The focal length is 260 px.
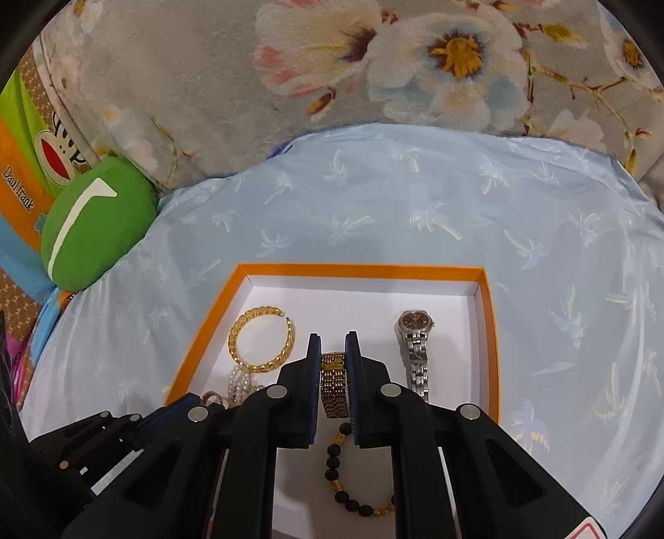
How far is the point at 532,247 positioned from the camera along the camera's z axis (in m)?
0.184

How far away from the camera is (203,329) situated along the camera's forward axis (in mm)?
182

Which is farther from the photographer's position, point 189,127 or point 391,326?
point 189,127

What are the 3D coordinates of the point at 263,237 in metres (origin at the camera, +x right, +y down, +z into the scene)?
(-0.080, -0.047, 0.285)

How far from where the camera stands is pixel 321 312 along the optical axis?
20.3 centimetres

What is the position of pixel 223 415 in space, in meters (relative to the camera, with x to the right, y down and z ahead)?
(-0.036, 0.045, 0.070)

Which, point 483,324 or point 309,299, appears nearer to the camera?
point 483,324

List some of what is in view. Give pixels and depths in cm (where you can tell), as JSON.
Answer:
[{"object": "gold watch", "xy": [333, 384], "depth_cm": 11.1}, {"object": "dark beaded bracelet", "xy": [353, 481]}, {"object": "shallow orange box", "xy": [484, 315], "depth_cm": 14.9}, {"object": "silver watch", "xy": [416, 353], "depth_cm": 15.3}]

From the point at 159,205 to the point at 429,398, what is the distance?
1.973 feet

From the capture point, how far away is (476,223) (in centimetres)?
21.4

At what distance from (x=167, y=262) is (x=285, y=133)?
0.260 meters

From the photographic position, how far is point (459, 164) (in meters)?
0.241

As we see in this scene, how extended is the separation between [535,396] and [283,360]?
0.181 m

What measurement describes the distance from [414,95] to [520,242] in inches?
8.80

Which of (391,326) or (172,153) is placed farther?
(172,153)

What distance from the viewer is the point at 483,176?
0.749 ft

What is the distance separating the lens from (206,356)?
0.181 m

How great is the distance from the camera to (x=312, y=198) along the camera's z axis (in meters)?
0.293
